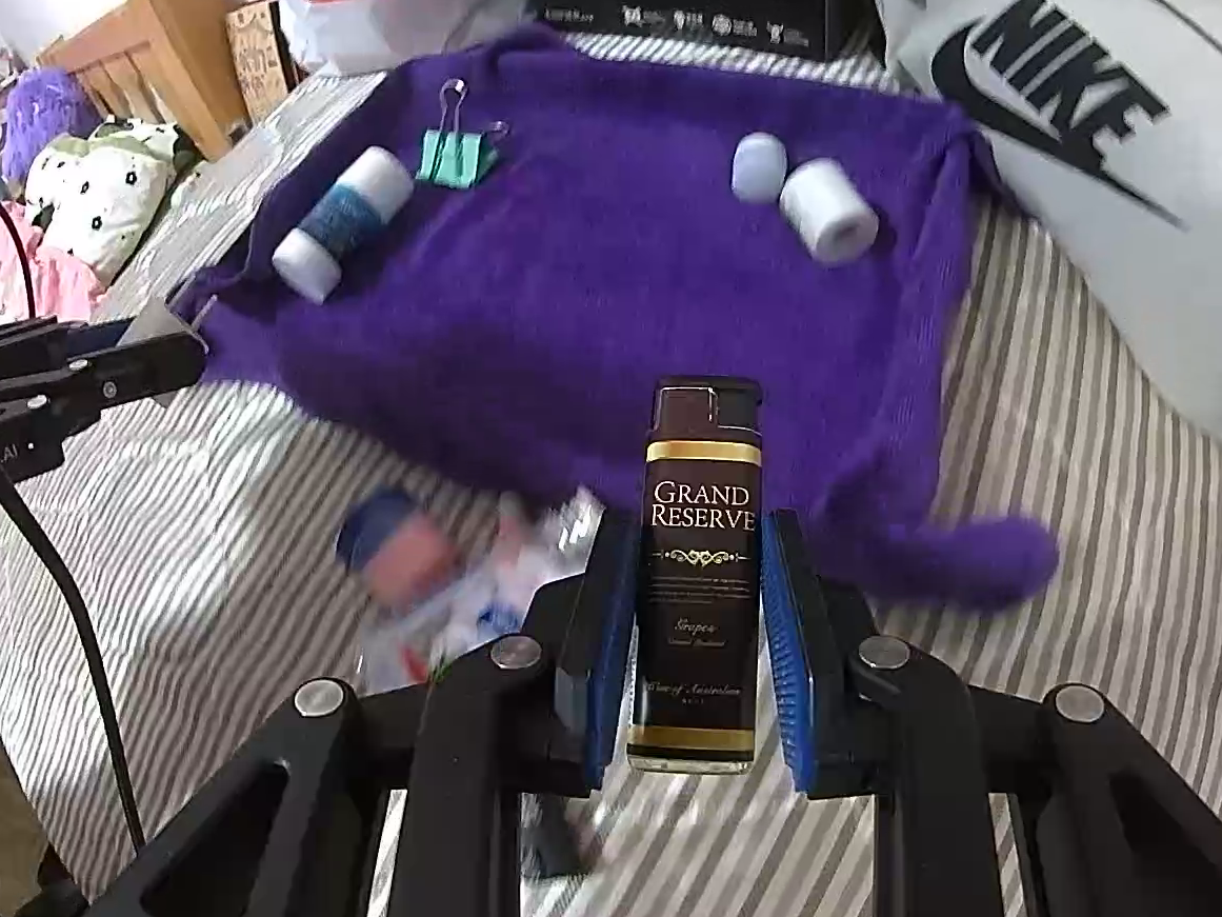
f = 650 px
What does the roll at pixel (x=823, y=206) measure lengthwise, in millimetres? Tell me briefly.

It's 42 mm long.

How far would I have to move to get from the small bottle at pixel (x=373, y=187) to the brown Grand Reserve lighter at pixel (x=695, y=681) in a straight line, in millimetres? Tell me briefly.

It comes to 276 mm.

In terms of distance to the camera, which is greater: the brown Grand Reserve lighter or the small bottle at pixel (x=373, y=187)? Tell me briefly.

The small bottle, it's more distant.

